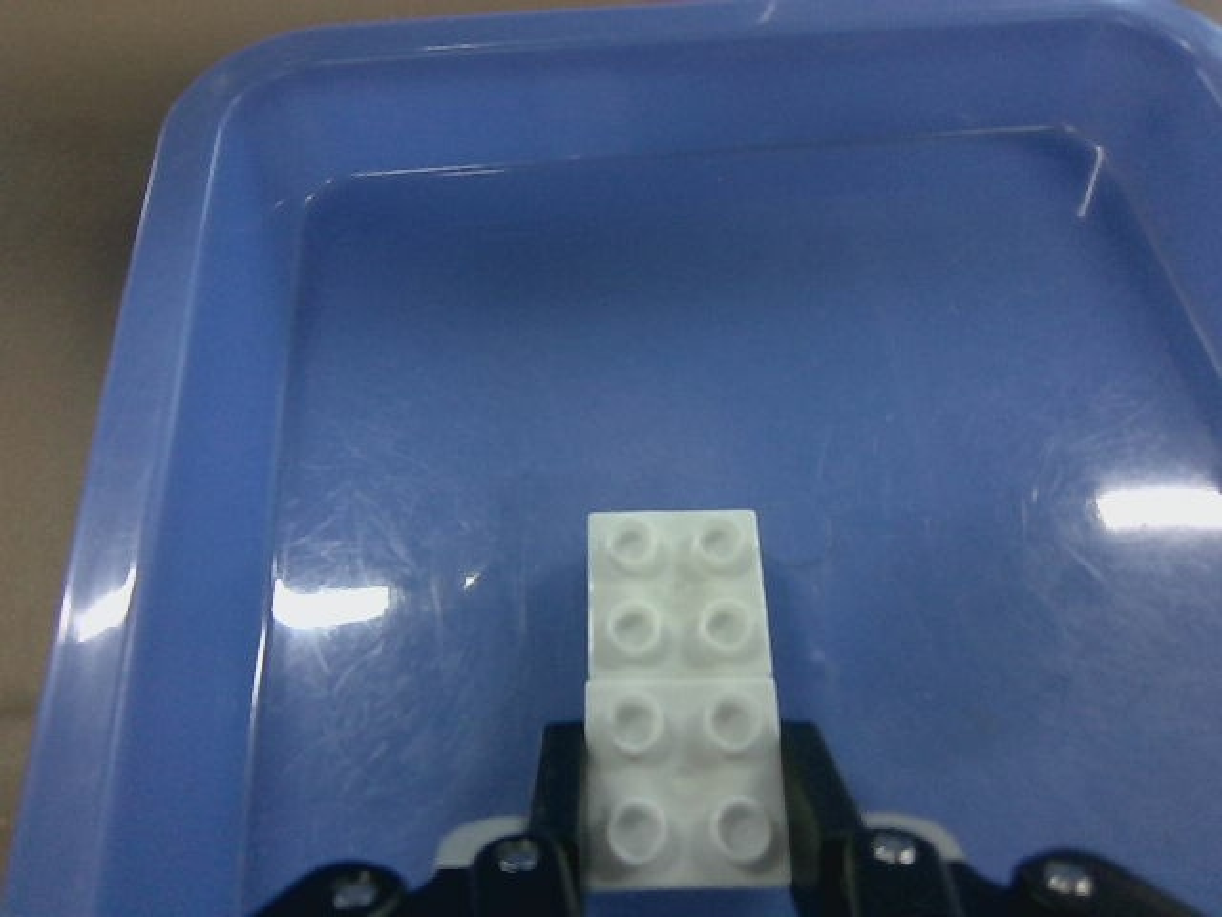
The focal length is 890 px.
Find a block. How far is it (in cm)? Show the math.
Pixel: (678, 631)
Opposite edges: (585, 701), (776, 699)
Size in pixels = √((776 - 585)² + (701 - 699)²) = 191 px
Actual size ≈ 3.2 cm
Distance = focal length · actual size / size in pixels = 890 · 3.2 / 191 = 14.9 cm
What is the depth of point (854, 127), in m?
0.245
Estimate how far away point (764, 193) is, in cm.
23.7
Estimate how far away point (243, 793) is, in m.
0.164
